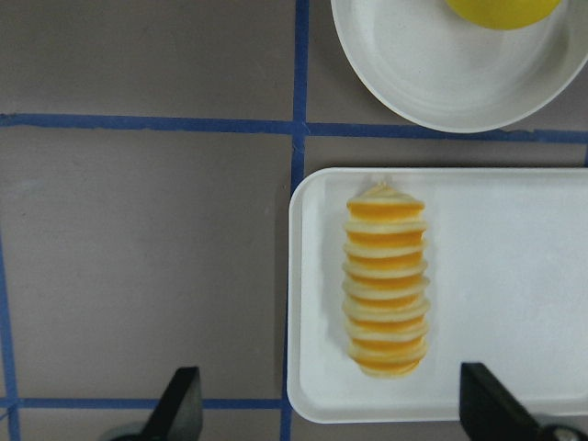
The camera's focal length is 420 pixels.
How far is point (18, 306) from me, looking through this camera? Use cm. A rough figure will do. about 35 cm
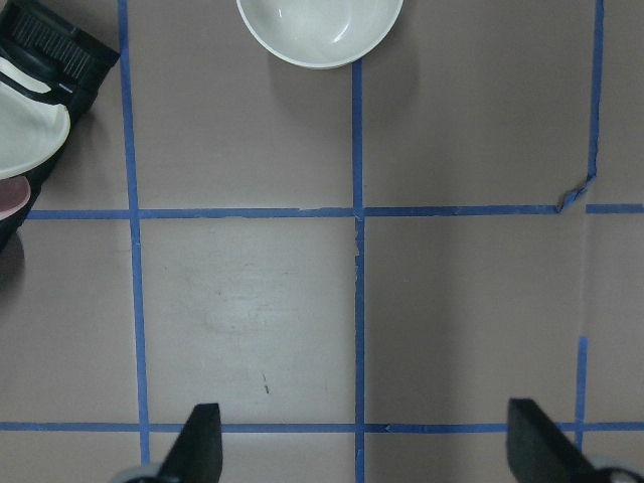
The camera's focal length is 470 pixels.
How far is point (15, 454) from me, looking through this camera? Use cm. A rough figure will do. about 54 cm
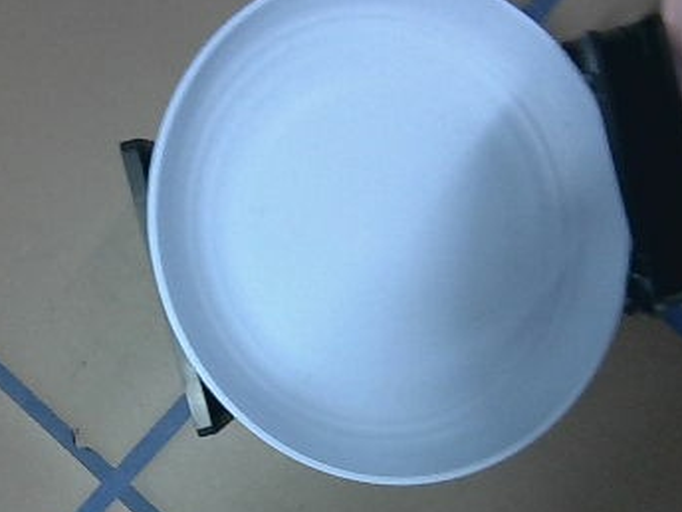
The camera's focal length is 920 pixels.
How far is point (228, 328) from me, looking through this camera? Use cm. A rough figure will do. about 35 cm
